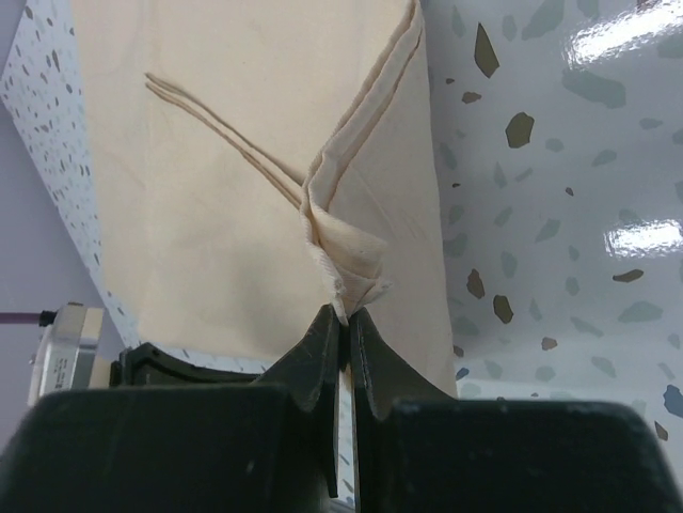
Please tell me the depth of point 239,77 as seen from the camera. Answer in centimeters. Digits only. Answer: 33.1
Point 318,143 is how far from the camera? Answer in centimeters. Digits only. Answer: 30.9
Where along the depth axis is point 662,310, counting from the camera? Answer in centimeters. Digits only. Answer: 21.4
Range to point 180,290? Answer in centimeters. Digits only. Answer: 55.1
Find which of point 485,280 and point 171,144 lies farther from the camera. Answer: point 171,144
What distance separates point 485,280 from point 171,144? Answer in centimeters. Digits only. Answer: 33.0
